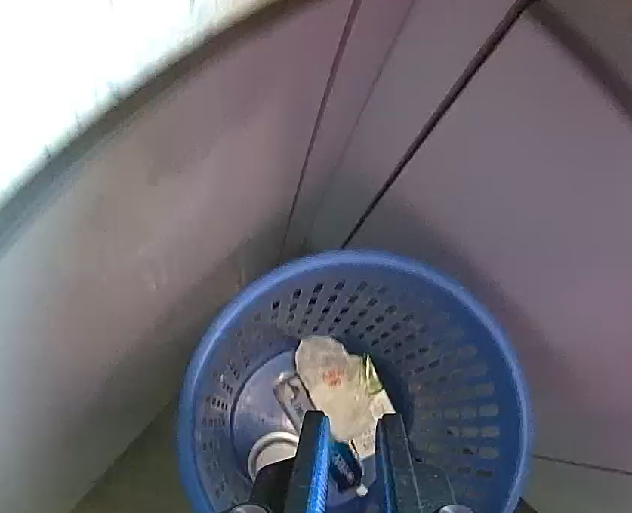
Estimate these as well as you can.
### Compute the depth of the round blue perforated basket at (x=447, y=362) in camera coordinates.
0.383 metres

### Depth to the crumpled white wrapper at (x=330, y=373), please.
0.486 metres

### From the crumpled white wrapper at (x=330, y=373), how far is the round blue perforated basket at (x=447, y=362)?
0.147 metres

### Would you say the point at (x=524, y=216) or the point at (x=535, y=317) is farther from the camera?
the point at (x=535, y=317)

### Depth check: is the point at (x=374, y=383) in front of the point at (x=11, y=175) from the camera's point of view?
nope

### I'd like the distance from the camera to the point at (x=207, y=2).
0.081 metres

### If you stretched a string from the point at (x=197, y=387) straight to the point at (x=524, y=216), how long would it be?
0.227 metres

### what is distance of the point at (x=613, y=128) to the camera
0.166 metres

